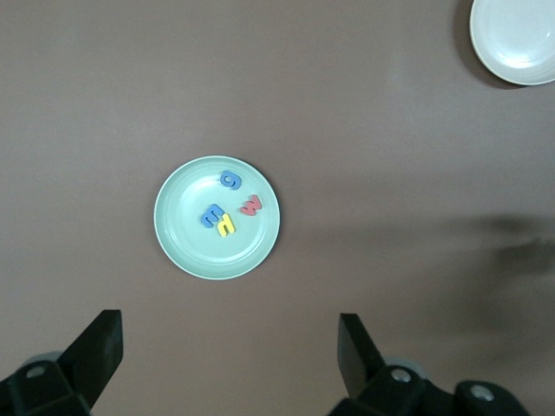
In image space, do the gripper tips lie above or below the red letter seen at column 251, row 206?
below
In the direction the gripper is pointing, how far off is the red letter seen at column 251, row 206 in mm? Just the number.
438
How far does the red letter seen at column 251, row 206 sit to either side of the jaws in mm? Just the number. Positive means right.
6
